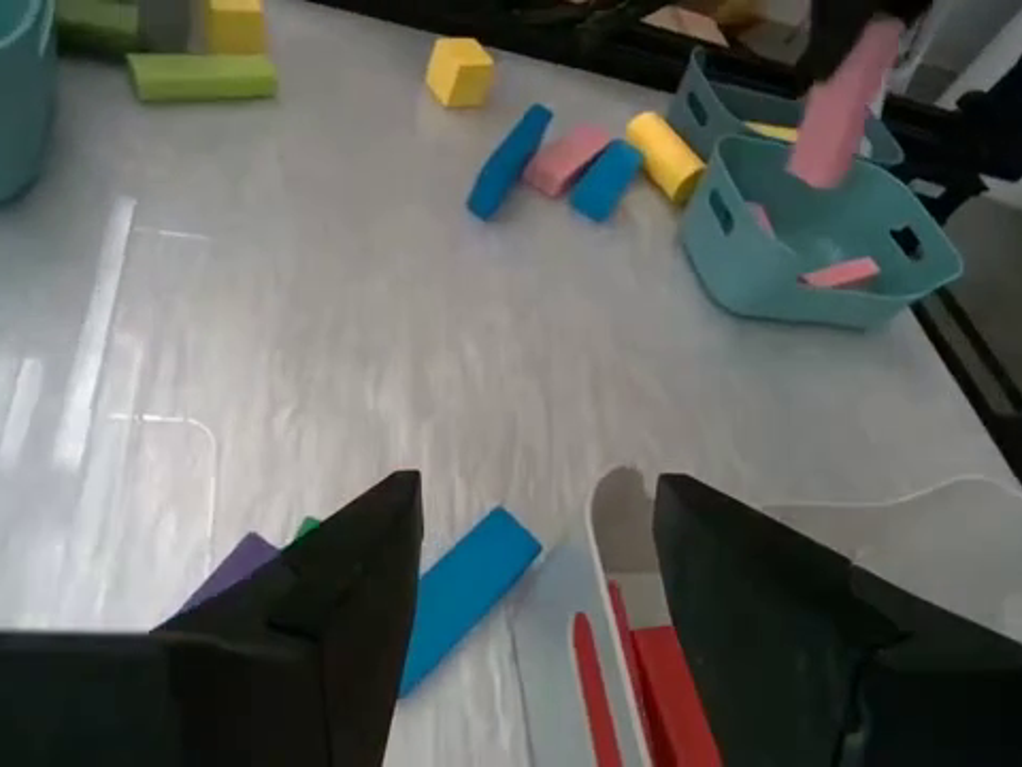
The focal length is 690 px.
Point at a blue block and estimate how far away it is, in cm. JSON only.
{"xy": [509, 158], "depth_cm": 39.2}
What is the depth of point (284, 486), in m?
0.264
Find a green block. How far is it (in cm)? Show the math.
Position in the image: (173, 75)
Endpoints: (133, 77), (275, 77)
Apparent span = 275 − 133 = 142 px
Physical span ≈ 7.5 cm
Distance = focal length × physical span / apparent span = 690 × 7.5 / 142 = 36.4 cm
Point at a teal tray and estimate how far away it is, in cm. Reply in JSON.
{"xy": [861, 220], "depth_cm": 46.7}
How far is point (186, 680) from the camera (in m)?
0.037
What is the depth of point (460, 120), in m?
0.449
